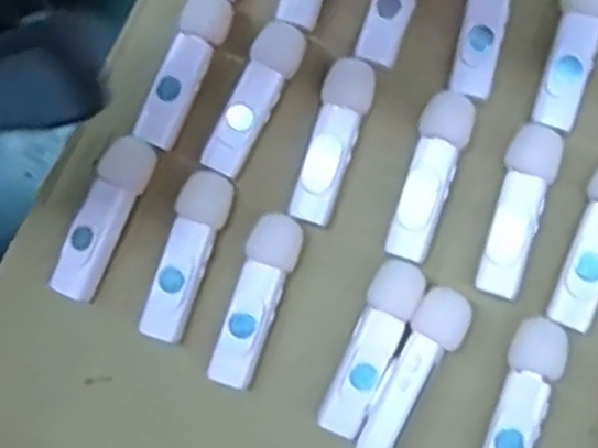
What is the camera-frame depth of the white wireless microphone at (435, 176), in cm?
31.0
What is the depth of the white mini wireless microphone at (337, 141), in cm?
31.6
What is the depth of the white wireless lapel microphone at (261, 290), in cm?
30.6
